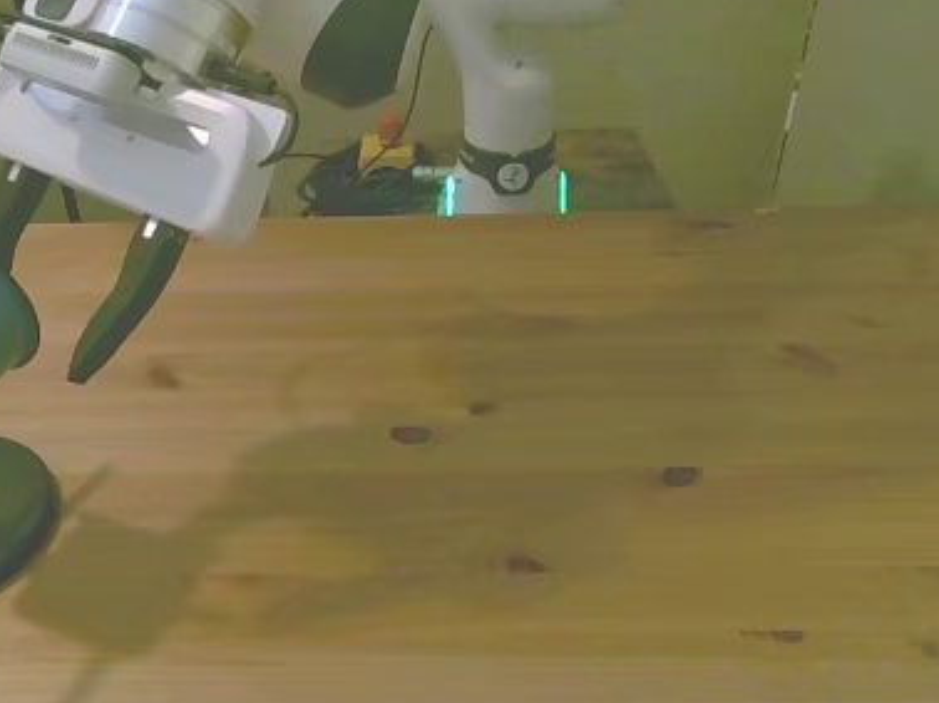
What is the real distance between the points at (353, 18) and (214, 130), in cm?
14.2
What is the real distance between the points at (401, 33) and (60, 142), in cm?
22.0
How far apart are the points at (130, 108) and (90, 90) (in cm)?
3.2
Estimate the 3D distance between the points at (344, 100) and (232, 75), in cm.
11.4
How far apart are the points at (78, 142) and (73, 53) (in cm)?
5.3
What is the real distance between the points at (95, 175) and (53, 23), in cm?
9.5
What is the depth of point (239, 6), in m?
0.550
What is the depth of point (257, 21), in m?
0.620
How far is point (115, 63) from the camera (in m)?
0.547
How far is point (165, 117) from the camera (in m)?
0.536
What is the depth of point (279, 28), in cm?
61.8
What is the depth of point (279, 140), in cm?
52.2
